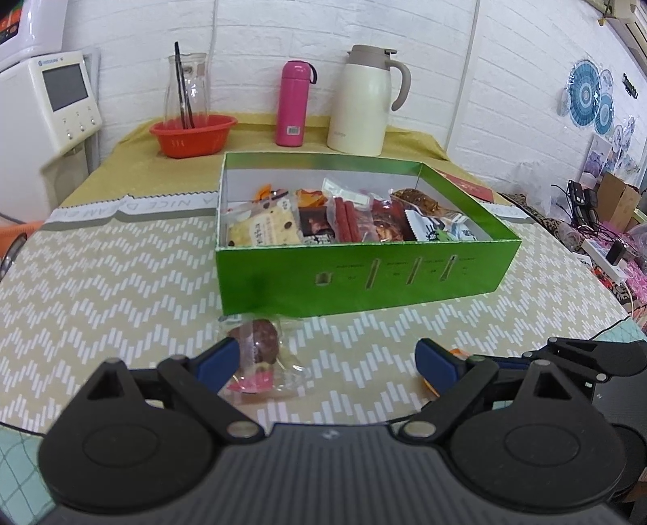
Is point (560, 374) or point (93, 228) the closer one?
point (560, 374)

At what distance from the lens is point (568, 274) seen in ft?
1.217

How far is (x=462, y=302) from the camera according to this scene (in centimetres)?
28.2

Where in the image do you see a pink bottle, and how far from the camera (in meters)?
(292, 104), 0.585 meters

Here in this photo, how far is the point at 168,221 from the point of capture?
0.322 m

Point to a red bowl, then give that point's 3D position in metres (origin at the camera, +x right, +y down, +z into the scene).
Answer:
(193, 135), at (-0.258, -0.245, 0.474)

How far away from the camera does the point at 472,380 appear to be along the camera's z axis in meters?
0.080

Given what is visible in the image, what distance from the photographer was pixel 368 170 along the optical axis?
401 mm

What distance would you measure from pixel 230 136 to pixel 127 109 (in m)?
0.288

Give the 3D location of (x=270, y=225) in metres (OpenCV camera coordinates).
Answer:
(-0.051, -0.035, 0.236)

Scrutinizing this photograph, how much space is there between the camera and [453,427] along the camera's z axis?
0.203 feet

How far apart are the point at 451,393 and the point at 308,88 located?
677 mm

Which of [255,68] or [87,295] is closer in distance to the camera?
[87,295]

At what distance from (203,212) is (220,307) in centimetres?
17.0

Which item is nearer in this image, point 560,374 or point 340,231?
point 560,374

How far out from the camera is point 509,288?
0.313 metres

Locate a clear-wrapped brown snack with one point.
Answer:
(263, 343)

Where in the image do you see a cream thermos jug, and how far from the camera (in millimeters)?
(362, 103), 585 millimeters

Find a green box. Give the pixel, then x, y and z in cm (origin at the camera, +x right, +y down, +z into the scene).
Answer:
[283, 279], at (-3.4, 0.7, 20.5)

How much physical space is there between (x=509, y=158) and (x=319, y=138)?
701mm

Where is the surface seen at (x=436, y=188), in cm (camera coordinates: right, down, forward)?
(14.4, -11.1, 39.2)

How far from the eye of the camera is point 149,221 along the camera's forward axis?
1.046ft
